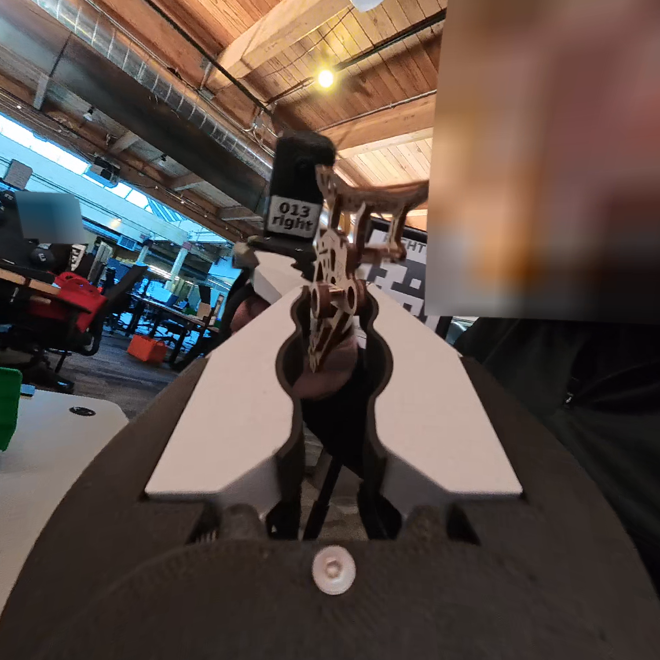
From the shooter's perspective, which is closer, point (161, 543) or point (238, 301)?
point (161, 543)

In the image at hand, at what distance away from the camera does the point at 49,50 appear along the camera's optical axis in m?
3.123

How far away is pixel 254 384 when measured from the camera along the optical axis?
3.38 inches

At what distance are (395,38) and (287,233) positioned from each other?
10.772ft

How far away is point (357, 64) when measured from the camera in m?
3.167

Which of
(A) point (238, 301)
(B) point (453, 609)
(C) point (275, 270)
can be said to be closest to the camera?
(B) point (453, 609)

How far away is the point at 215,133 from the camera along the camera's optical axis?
144.35 inches

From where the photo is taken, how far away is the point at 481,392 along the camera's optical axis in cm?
8.3

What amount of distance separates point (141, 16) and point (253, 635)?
15.354 feet

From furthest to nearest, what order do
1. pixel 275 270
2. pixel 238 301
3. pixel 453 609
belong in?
1. pixel 238 301
2. pixel 275 270
3. pixel 453 609

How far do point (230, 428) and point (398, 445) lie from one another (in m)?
0.035

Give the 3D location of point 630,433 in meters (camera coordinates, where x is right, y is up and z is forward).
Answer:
(0.209, -0.071, 0.243)

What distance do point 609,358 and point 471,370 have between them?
264mm

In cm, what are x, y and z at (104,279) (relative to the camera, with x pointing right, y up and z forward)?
(-301.4, 68.2, 479.5)

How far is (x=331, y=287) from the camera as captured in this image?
14.1 cm

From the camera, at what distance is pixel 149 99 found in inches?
143.24

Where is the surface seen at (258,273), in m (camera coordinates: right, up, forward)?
(-0.040, 0.032, 0.197)

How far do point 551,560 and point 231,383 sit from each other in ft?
0.228

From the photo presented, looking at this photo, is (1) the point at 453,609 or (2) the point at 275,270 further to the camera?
(2) the point at 275,270

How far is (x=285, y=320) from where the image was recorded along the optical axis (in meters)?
0.110

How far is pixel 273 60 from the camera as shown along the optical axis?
3.410 m

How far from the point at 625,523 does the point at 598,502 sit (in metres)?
0.224
